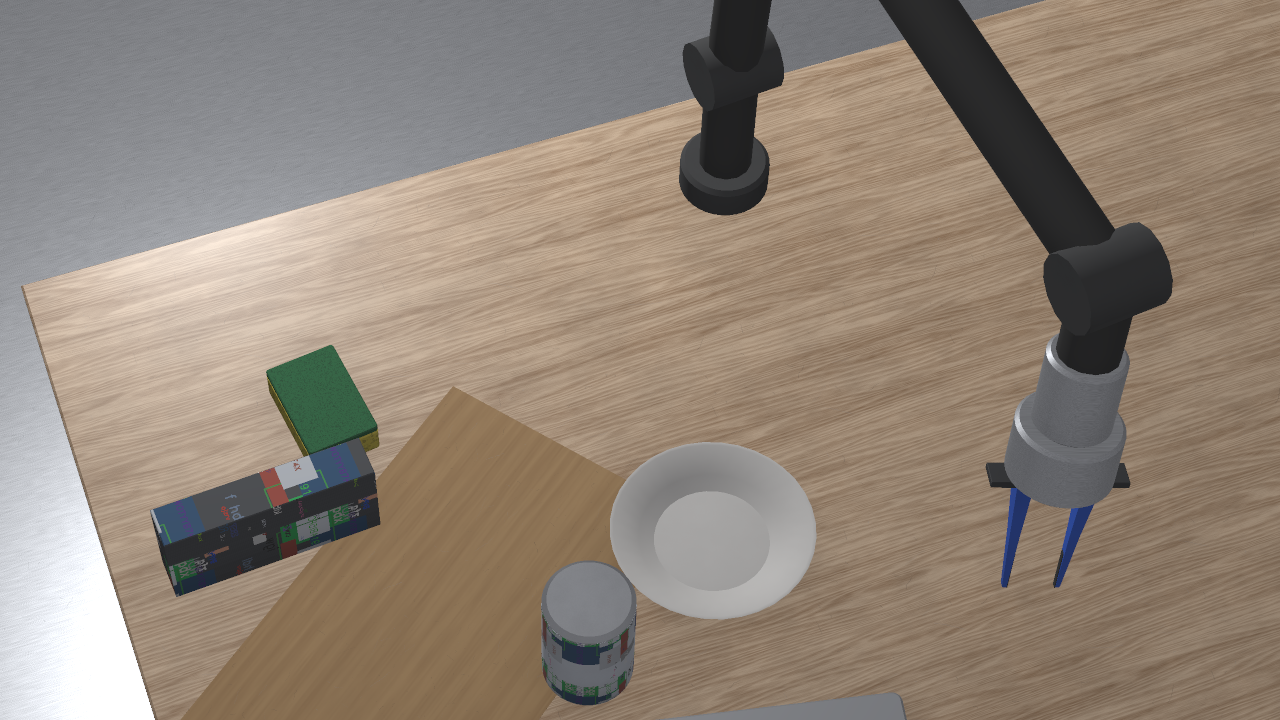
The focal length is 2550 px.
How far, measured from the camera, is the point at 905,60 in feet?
8.018

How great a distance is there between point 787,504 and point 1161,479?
0.325m

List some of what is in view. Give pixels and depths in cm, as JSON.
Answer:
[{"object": "plate", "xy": [713, 530], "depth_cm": 213.0}, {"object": "sponge", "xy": [321, 402], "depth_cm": 216.0}]

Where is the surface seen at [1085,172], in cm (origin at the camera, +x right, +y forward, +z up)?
(41.5, 237.0, 17.4)

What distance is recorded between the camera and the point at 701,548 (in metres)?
2.120

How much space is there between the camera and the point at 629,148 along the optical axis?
237.2 cm

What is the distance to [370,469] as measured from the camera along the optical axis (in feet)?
6.772

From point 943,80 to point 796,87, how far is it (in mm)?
585

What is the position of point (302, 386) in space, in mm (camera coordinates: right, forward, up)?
(-287, 2169, -23)

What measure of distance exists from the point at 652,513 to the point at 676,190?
0.354 metres

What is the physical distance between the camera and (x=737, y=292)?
2.279m

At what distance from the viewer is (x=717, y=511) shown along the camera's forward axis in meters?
2.141

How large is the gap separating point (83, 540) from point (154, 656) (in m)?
1.164

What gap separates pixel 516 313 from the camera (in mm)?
2259

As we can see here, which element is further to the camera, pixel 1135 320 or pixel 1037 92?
pixel 1037 92

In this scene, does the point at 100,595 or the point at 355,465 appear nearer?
the point at 355,465

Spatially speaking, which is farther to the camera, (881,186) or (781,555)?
(881,186)

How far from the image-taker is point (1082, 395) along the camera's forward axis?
6.035ft
